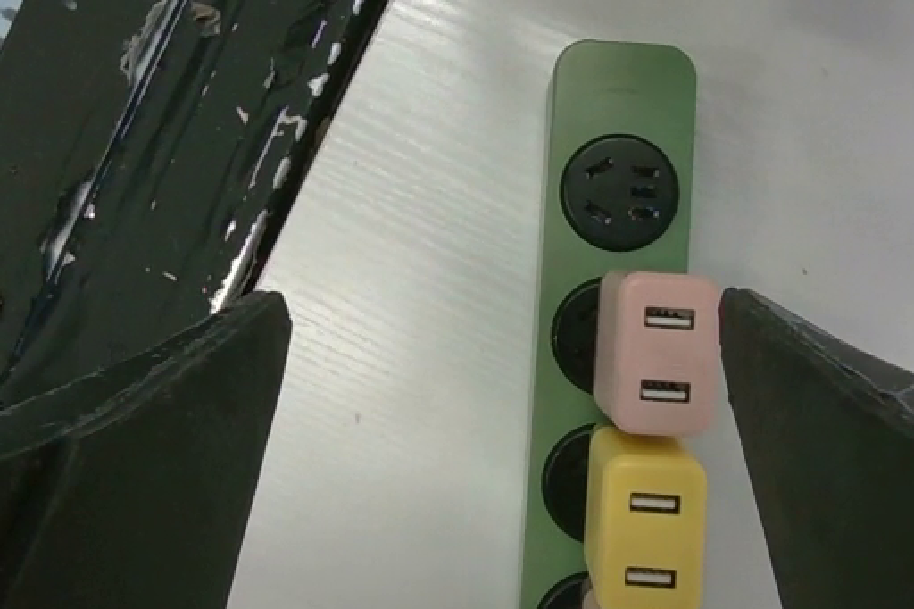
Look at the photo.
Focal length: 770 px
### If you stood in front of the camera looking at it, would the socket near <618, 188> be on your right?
no

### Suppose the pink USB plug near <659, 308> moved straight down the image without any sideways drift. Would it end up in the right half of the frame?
yes

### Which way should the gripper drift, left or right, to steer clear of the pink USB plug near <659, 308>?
left

